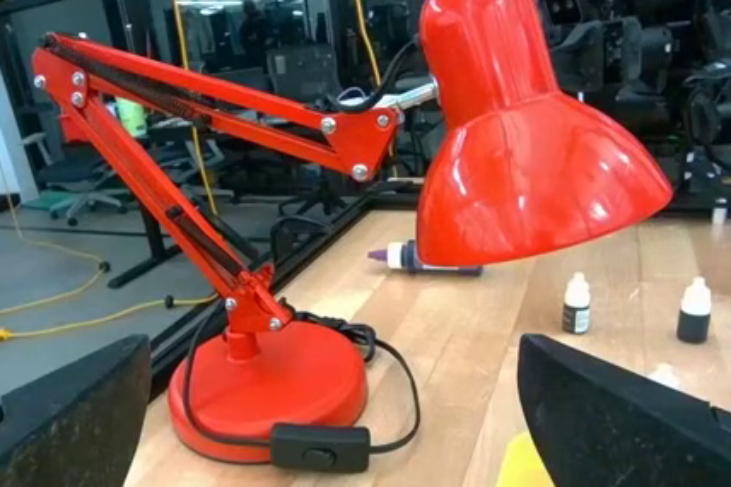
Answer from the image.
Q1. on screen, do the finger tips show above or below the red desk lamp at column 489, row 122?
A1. below

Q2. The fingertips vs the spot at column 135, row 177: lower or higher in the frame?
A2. lower

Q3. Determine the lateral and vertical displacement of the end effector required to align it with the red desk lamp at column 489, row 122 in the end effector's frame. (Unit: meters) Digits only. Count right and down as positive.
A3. (0.083, -0.030)

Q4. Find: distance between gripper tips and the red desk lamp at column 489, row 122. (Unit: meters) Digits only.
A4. 0.189

